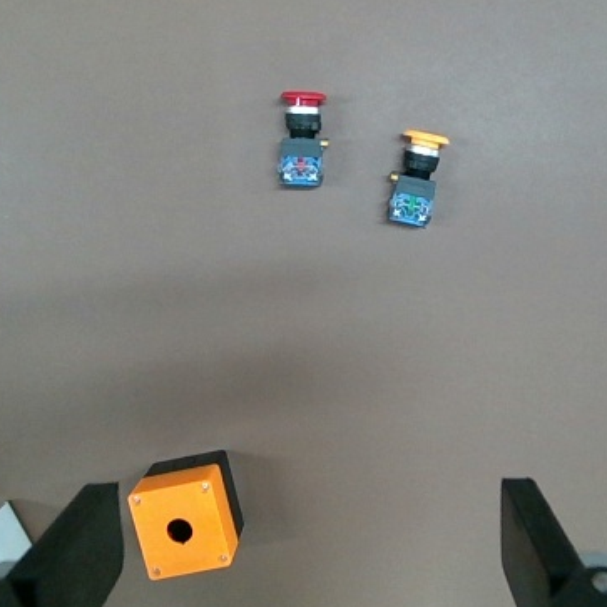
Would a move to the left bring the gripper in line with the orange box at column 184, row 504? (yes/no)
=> yes
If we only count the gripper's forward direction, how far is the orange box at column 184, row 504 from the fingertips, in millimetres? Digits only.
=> 350
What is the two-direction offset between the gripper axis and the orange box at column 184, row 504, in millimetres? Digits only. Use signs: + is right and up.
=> [-125, -186]
